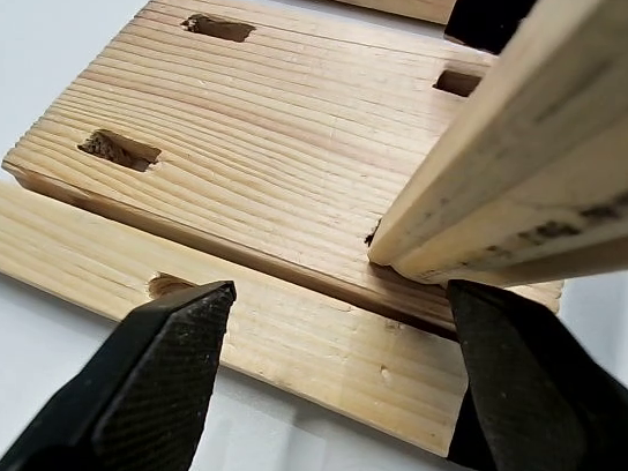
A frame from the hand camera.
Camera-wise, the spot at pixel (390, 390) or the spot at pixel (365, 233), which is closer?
the spot at pixel (390, 390)
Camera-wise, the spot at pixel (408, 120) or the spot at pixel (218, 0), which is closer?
the spot at pixel (408, 120)
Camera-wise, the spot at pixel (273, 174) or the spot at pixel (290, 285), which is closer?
the spot at pixel (290, 285)
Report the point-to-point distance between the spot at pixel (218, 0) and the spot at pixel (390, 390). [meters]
roughly 0.217 metres
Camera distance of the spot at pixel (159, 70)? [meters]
roughly 0.179 metres
